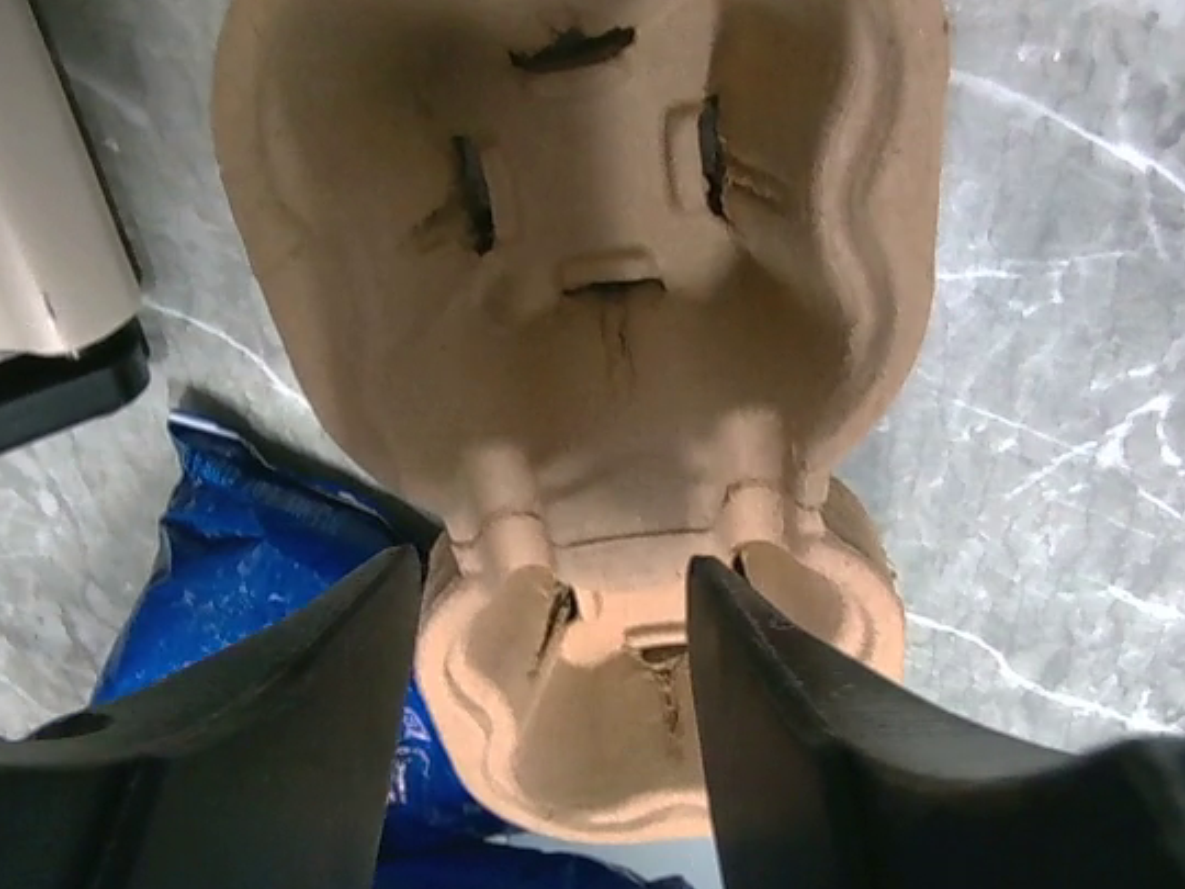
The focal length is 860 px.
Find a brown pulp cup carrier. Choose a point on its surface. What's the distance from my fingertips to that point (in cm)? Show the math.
Where the fingertips would meet: at (551, 575), depth ≈ 14.9 cm
Brown pulp cup carrier: at (584, 209), depth ≈ 17.1 cm
Ahead = object depth - fingertip depth = 17.1 - 14.9 = 2.2 cm
Right of the fingertips ≈ 0.6 cm
Down from the fingertips ≈ -7.0 cm
Distance = √(ahead² + right² + down²) = √(2.2² + 0.6² + (-7.0)²) = 7.4 cm
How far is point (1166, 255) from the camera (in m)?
0.195
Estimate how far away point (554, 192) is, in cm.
17.0
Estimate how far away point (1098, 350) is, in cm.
21.0
